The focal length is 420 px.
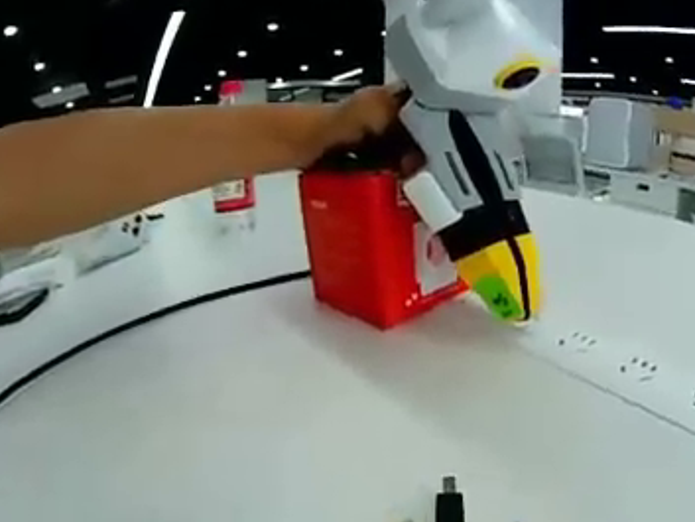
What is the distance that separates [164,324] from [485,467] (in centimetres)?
27.3

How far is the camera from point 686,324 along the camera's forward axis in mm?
224

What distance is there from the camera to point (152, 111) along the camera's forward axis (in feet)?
0.793

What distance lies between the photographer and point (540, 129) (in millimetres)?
2076

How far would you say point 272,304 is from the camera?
328 mm

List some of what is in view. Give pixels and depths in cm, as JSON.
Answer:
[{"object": "white power strip", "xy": [656, 373], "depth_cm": 17.6}, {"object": "red box", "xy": [377, 243], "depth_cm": 24.4}, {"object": "desk", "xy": [174, 507], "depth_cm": 13.6}]

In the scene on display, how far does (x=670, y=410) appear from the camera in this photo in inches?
5.72

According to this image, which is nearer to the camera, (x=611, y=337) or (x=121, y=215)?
(x=611, y=337)

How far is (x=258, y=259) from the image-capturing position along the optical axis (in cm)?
46.0

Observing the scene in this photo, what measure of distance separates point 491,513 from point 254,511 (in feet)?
0.286

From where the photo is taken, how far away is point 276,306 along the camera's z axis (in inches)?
12.75

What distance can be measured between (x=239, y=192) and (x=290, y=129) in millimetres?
353

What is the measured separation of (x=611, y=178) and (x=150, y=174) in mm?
2188

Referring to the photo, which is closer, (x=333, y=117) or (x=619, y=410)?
(x=619, y=410)

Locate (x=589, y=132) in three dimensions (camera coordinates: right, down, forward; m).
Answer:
(1.290, -0.780, 1.978)

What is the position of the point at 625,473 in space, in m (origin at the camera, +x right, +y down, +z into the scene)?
(0.105, 0.081, 0.118)

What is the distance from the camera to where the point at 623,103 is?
1.769 m

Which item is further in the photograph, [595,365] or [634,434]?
[595,365]
